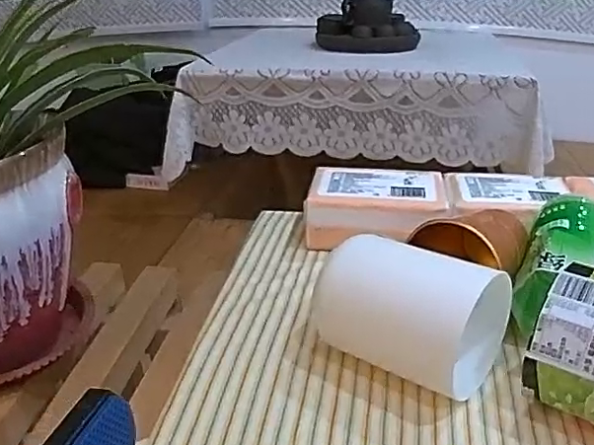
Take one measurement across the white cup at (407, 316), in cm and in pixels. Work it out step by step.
True span ≈ 7.1 cm
Endpoints: (390, 372), (429, 250)
Apparent span = √((429 - 390)² + (372 - 250)²) = 128 px
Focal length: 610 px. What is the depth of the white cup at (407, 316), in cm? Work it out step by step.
Distance from the camera = focal length × true span / apparent span = 610 × 7.1 / 128 = 33.8 cm
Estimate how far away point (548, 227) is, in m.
0.419
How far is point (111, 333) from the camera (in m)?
0.414
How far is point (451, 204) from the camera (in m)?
0.480
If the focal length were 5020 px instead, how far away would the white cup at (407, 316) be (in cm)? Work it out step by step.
Distance from the camera = focal length × true span / apparent span = 5020 × 7.1 / 128 = 278.5 cm
